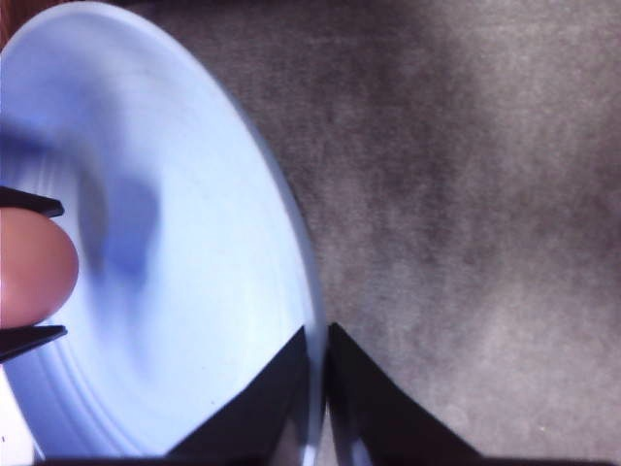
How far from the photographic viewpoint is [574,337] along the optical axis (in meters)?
0.136

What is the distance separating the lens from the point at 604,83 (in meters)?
0.124

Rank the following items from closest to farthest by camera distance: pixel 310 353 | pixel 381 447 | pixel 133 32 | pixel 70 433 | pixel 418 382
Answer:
pixel 381 447 → pixel 310 353 → pixel 133 32 → pixel 418 382 → pixel 70 433

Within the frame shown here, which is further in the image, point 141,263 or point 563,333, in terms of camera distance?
point 141,263

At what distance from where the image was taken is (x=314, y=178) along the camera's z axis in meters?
0.186

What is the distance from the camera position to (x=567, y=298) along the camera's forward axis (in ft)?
0.445

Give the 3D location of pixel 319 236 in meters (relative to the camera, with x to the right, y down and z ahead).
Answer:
(0.000, 0.002, 0.188)

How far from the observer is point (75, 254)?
17.8 cm

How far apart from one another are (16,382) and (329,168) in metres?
0.171

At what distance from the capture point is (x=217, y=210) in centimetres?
14.6

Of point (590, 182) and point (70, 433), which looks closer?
point (590, 182)

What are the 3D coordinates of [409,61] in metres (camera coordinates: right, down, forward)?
(0.032, -0.061, 0.157)

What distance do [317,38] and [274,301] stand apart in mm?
109

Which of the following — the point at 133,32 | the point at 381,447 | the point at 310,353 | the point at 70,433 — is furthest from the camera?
the point at 70,433

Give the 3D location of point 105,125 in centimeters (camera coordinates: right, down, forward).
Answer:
(-8.1, -4.0, 16.8)

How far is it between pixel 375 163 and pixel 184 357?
104 millimetres

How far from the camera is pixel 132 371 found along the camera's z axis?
0.185 m

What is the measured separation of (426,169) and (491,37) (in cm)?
4.6

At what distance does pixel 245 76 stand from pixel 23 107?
91mm

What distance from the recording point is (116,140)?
0.168 m

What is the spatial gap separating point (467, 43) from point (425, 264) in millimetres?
76

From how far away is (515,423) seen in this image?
0.148 m

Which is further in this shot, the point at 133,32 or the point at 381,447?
the point at 133,32
